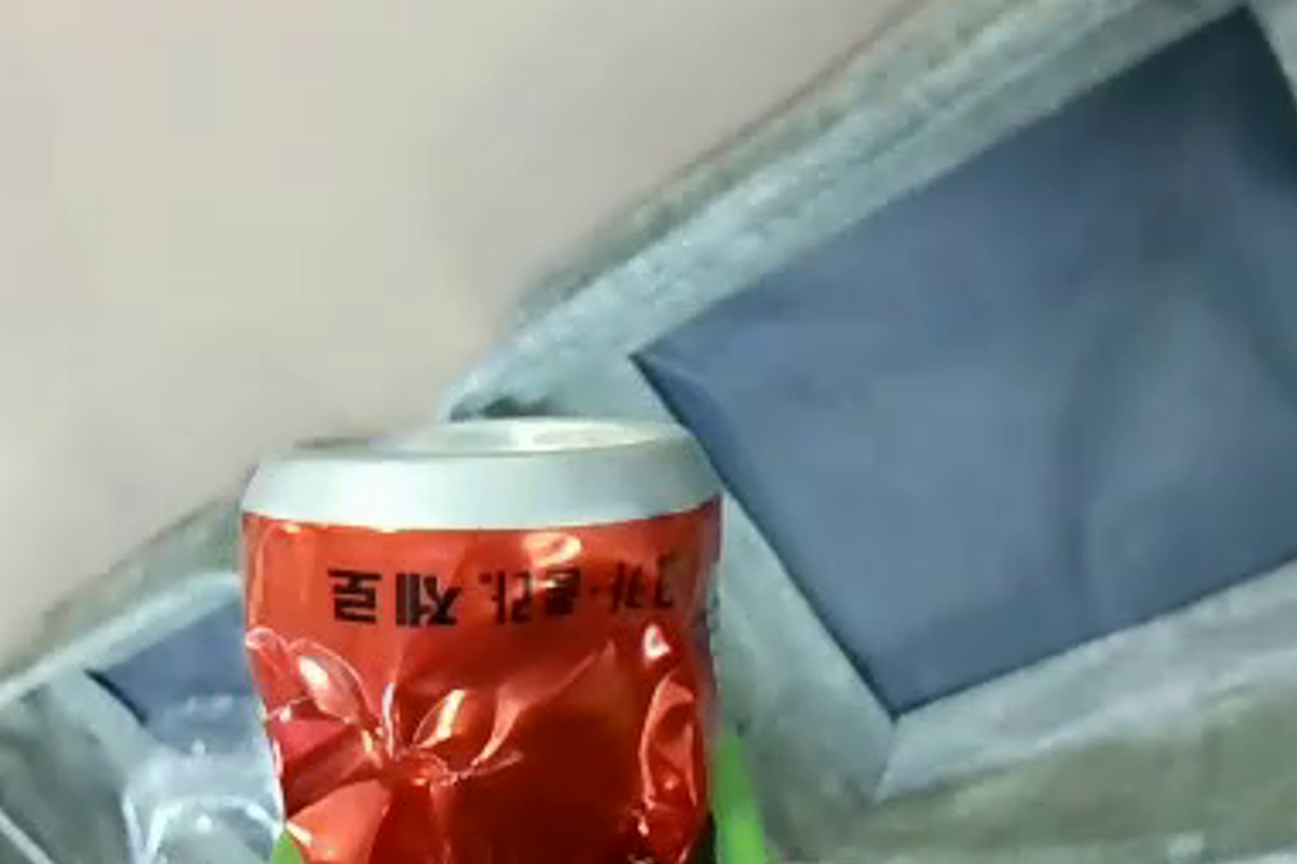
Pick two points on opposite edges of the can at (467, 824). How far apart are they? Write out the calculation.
Physical span: about 4.2 cm
Edge pixels: (288, 824), (701, 824)
Apparent span = 701 - 288 = 413 px
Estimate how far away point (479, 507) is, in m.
0.110
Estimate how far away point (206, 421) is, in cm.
48.5
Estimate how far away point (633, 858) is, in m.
0.120
